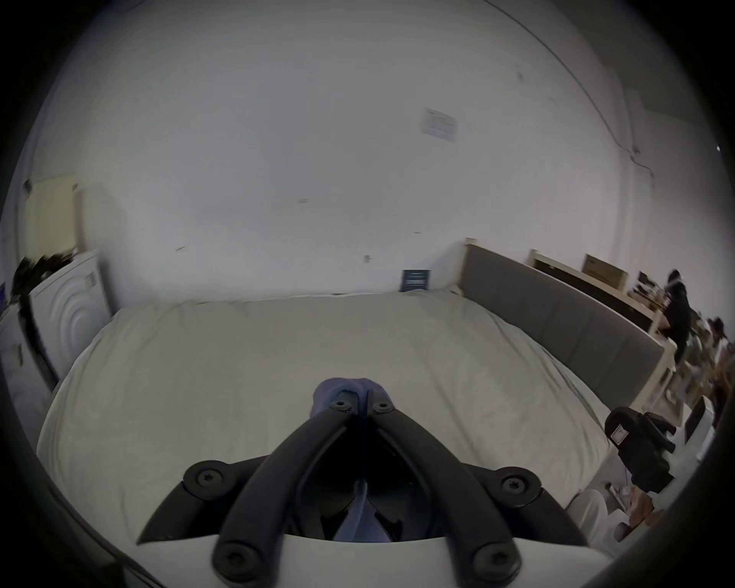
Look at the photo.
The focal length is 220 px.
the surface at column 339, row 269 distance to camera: 1119mm
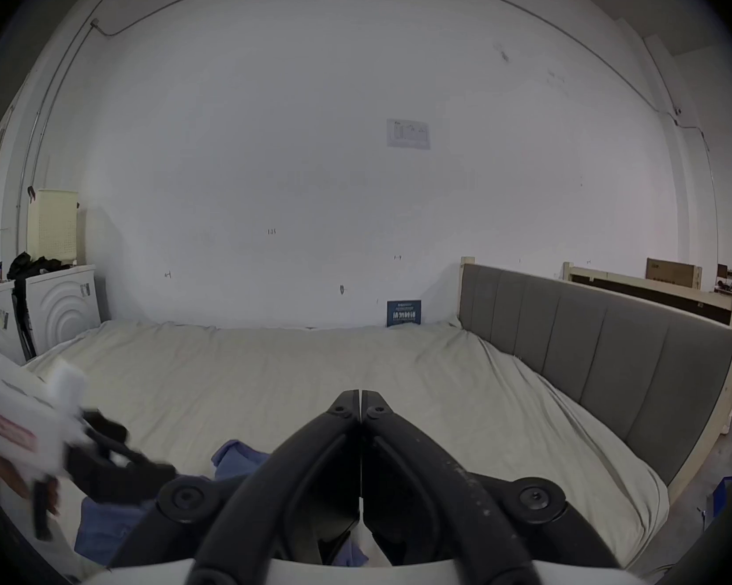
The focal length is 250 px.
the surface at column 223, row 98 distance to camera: 953mm
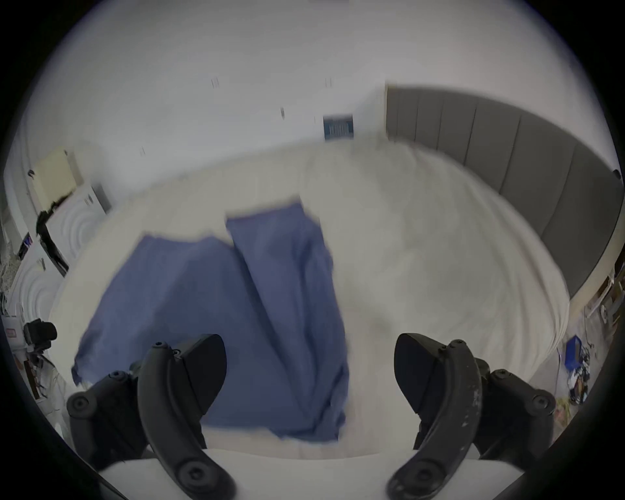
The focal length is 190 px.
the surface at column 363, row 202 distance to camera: 388mm
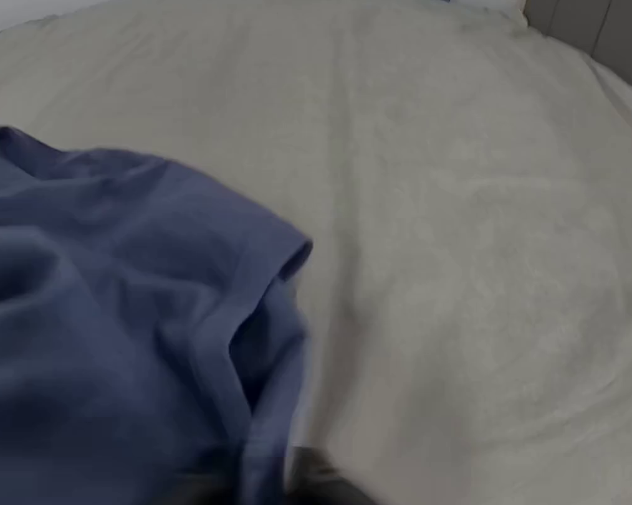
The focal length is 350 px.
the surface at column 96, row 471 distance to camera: 84mm
